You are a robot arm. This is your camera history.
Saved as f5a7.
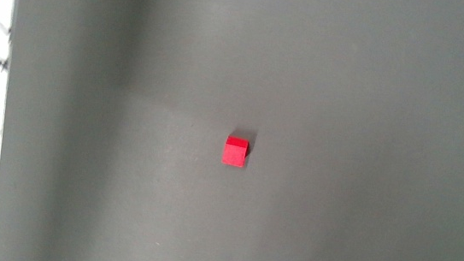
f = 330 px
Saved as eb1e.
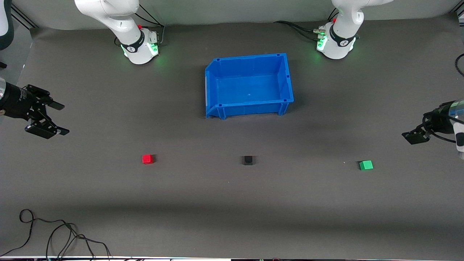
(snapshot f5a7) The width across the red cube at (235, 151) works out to 0.04 m.
